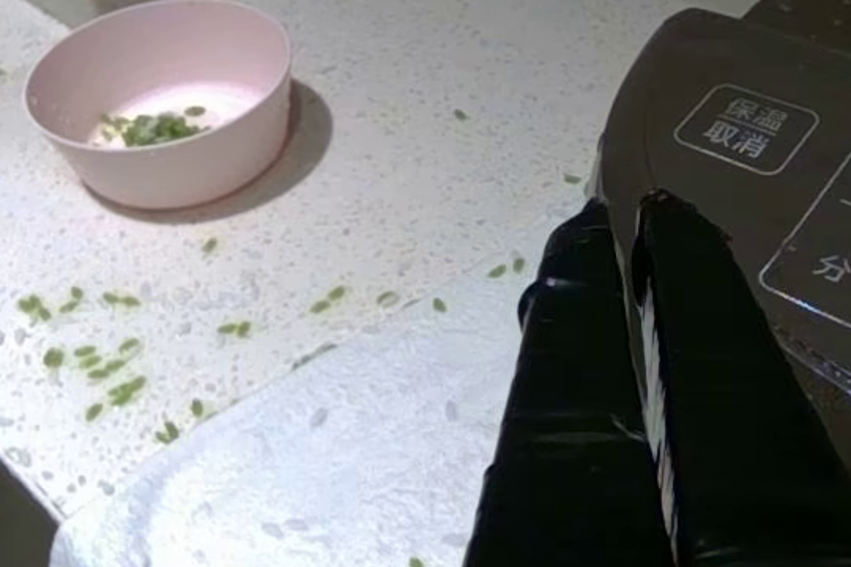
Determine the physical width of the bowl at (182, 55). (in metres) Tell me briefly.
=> The width across the bowl at (182, 55) works out to 0.118 m.
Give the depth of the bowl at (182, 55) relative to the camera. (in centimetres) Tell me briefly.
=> The bowl at (182, 55) is at a depth of 50.5 cm.
